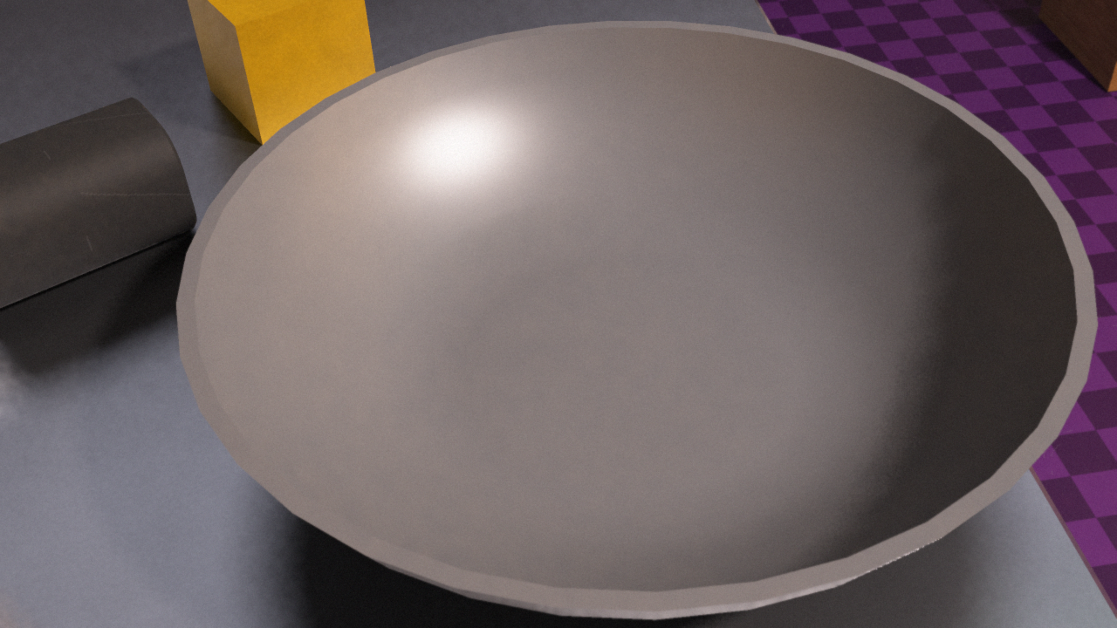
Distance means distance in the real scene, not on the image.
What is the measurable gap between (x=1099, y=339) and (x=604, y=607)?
138.3cm

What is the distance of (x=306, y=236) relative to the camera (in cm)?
24.1

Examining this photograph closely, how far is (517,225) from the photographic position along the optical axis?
0.866 feet

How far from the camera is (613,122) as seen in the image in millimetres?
272

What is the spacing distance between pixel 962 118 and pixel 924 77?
1.686 m

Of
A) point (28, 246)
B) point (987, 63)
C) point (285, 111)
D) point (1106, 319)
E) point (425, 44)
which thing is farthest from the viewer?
point (987, 63)

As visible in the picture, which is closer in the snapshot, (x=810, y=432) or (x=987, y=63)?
(x=810, y=432)

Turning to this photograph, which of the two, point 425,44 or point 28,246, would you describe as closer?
point 28,246

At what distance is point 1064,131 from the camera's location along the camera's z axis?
5.619ft

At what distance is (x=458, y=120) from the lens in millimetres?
266

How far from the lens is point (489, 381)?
23.3 cm

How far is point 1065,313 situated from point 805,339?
52 mm

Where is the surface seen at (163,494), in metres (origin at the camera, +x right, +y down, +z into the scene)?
(-0.070, 0.032, 0.221)

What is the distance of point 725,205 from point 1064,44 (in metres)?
1.816

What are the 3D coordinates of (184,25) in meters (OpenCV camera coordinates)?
(-0.105, -0.081, 0.349)

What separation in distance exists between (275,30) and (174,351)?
0.273 ft

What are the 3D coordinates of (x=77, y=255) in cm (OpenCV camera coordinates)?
(-10.0, -1.2, 25.8)

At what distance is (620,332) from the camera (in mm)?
241

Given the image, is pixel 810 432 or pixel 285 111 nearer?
pixel 810 432

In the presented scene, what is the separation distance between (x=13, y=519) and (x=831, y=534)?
0.139 m

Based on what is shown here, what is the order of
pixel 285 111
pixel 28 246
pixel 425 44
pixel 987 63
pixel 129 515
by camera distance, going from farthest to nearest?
pixel 987 63 → pixel 425 44 → pixel 285 111 → pixel 28 246 → pixel 129 515

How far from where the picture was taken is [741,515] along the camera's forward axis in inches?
8.14

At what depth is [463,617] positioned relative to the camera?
19.9 cm
